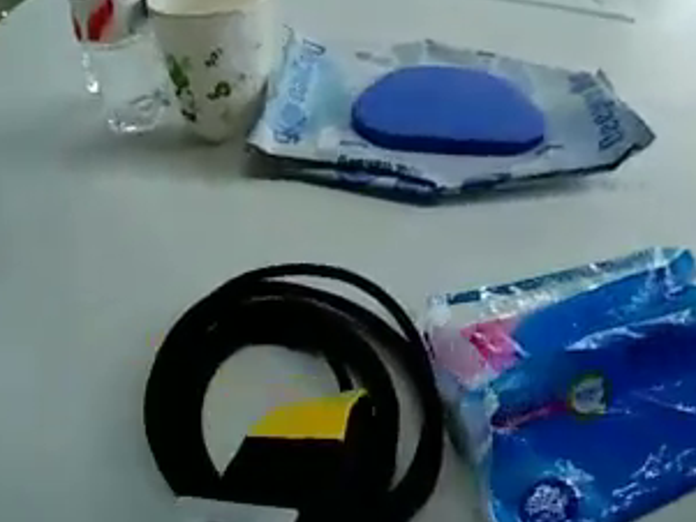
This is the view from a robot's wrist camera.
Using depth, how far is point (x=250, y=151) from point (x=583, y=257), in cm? 18.4 cm
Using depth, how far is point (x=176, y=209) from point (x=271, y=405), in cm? 11.5 cm
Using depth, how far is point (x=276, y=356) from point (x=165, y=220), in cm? 9.7 cm
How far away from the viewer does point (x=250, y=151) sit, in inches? 10.4 in
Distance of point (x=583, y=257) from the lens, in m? 0.210 m
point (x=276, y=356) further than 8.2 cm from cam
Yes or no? yes
